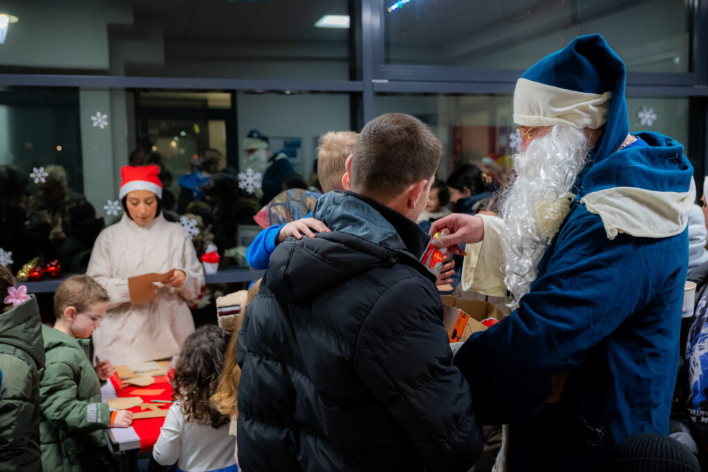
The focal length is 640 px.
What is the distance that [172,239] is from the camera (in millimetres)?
4668

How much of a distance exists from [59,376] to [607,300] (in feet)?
8.86

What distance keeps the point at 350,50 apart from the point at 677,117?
3083 mm

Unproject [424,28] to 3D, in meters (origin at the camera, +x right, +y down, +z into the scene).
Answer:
(0.58, -1.72, 5.32)

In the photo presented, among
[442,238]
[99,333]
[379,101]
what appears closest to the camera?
[442,238]

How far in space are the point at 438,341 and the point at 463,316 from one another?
1.15ft

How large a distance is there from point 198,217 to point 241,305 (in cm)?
205

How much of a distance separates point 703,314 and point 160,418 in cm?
265

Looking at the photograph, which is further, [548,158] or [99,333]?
[99,333]

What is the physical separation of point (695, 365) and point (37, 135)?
4.36 meters

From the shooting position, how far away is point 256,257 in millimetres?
2545

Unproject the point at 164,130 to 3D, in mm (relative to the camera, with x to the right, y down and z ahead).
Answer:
(-1439, -802, 4859)

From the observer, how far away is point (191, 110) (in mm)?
4898

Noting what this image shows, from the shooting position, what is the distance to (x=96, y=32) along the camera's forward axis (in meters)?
4.73

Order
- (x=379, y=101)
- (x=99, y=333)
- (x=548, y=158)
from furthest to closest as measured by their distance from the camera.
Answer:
(x=379, y=101) > (x=99, y=333) > (x=548, y=158)

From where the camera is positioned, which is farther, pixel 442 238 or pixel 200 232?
pixel 200 232

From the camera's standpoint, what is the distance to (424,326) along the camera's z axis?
153 centimetres

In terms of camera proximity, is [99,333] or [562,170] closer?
[562,170]

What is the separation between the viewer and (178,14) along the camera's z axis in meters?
4.88

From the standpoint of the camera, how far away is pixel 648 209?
5.81 feet

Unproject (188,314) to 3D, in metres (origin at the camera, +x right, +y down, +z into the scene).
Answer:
(-1.20, 0.57, 4.66)

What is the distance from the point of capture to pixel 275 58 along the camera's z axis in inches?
201

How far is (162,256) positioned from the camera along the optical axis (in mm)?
4602
